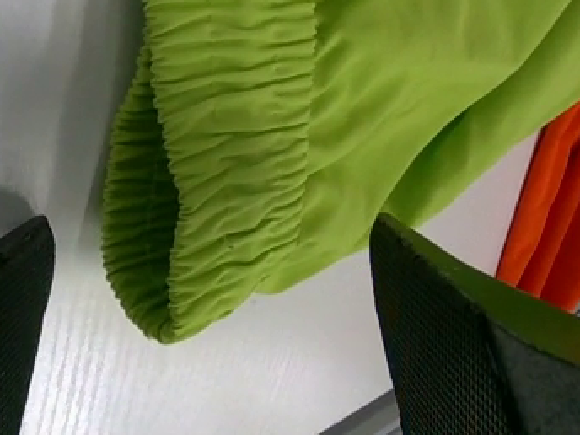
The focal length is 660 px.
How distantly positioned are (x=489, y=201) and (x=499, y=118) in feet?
0.532

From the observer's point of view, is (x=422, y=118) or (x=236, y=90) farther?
(x=422, y=118)

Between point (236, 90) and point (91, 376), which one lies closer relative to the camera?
point (236, 90)

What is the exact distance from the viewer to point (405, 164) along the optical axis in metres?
0.224

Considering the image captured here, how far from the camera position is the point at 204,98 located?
14.3 cm

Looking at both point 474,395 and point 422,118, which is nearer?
point 474,395

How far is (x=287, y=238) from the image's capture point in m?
0.177

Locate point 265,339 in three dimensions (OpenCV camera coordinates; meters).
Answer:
(-0.010, 0.047, 0.262)

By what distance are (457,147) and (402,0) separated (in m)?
0.077

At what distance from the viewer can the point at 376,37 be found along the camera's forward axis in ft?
0.592

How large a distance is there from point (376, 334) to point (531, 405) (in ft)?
0.913

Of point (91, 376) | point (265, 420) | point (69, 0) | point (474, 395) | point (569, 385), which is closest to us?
point (569, 385)

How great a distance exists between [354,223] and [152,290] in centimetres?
7.5

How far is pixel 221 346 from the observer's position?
23.7 centimetres

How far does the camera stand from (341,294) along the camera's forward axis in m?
0.298

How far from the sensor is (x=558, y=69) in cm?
25.7

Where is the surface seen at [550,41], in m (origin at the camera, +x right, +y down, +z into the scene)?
(0.097, -0.066, 0.251)

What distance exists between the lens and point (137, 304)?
0.162 meters

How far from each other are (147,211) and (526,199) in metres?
0.346

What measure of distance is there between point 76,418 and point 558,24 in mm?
216

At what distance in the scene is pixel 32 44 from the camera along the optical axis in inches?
4.96

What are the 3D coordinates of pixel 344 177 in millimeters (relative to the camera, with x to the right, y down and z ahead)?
(16, -12, 203)

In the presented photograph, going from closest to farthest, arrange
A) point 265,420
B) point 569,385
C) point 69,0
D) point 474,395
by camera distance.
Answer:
point 569,385, point 474,395, point 69,0, point 265,420
